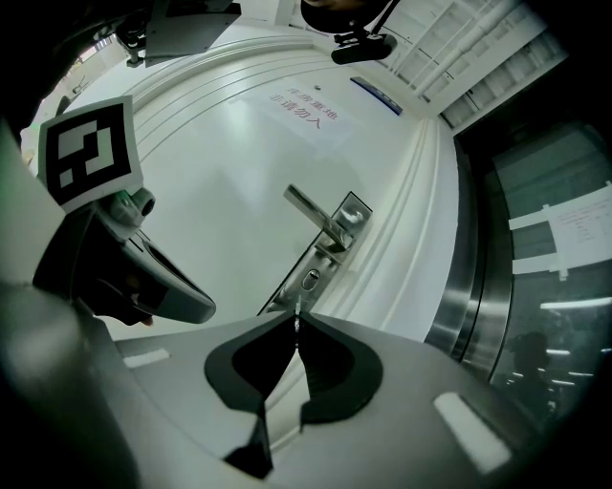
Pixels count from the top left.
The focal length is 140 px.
<question>Checking: how far is the keyhole at pixel (311,278) from my camera right now? Measure in millimetres.</question>
<answer>246 mm</answer>
<question>Checking: how far is pixel (280,180) from my camera right now? Measure in millimetres.</question>
<answer>274 mm</answer>
<question>Checking: how far is pixel (383,265) from my camera right now? Measure in millimetres.</question>
<answer>254 mm</answer>
<question>Checking: how far is pixel (333,202) from my camera right now? Measure in millimetres.</question>
<answer>295 mm</answer>
<question>Checking: how far is pixel (308,294) from my camera right now? Measure in millimetres.</question>
<answer>241 mm</answer>
<question>Checking: how far is pixel (262,303) from my camera right now? Measure in millimetres.</question>
<answer>231 mm</answer>
<question>If you measured straight from the keyhole at pixel (311,278) to pixel (390,286) with a ruler, what would you get? Measure in millimetres.</question>
<answer>151 mm</answer>
